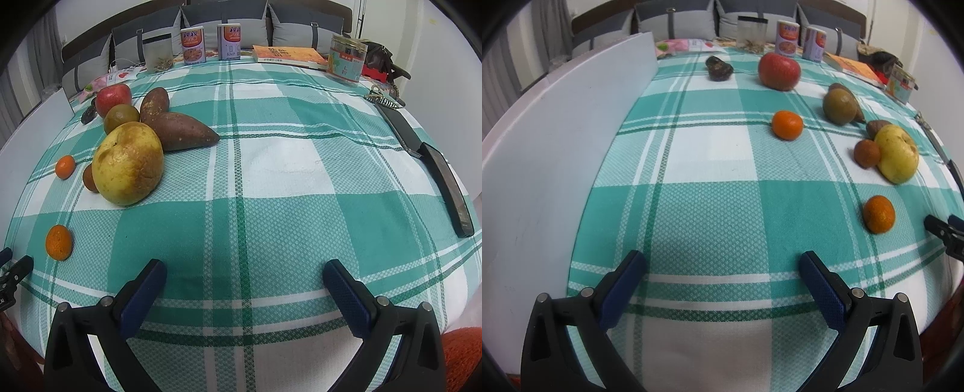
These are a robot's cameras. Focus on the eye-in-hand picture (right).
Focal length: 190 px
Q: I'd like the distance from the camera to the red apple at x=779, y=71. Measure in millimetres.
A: about 209 mm
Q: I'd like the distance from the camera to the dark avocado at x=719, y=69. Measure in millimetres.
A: about 247 mm
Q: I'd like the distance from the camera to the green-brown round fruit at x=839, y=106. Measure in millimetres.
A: about 172 mm
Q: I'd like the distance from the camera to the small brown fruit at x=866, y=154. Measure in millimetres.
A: about 142 mm
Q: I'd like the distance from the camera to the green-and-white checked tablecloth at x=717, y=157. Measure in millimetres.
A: about 159 mm
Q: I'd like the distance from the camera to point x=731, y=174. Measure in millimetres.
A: about 147 mm
